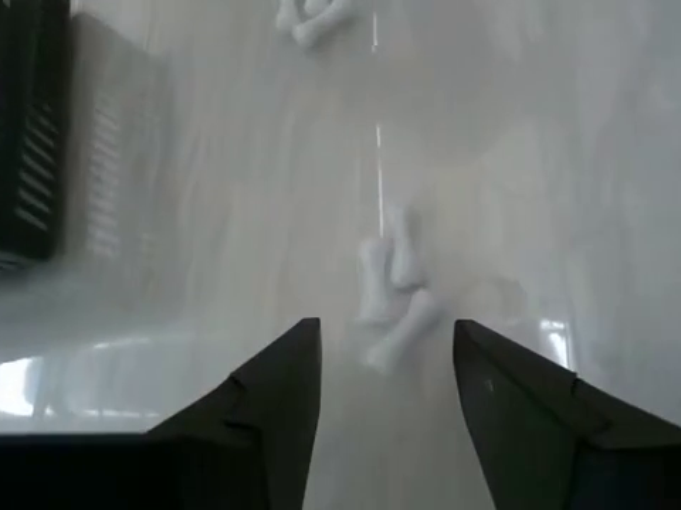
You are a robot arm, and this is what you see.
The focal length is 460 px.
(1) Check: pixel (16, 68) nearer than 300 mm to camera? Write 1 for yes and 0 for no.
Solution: 1
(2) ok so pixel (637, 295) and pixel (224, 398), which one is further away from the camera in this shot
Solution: pixel (637, 295)
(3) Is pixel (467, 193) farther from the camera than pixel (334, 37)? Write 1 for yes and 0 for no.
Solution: 0
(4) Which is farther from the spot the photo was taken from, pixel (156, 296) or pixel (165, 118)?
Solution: pixel (165, 118)
